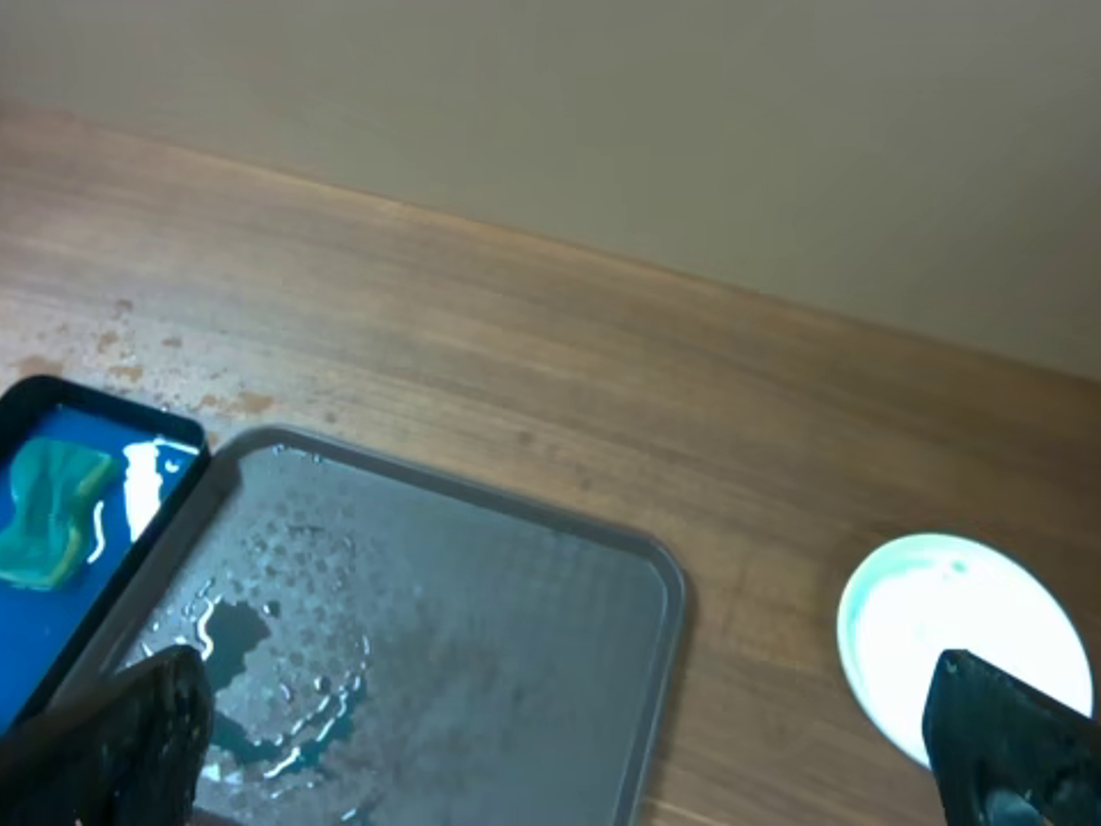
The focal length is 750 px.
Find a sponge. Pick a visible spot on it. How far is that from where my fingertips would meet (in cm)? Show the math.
Where the fingertips would meet: pixel (567, 684), depth ~ 9.5 cm
Sponge: pixel (33, 554), depth ~ 54.7 cm
Forward = object depth - fingertip depth = 54.7 - 9.5 = 45.2 cm
Right of the fingertips ~ -39.7 cm
Down from the fingertips ~ 7.2 cm
Total distance = sqrt(forward**2 + right**2 + down**2) = sqrt(45.2**2 + (-39.7)**2 + 7.2**2) = 60.6 cm
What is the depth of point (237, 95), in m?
0.79
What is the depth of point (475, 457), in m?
0.65
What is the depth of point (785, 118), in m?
0.63
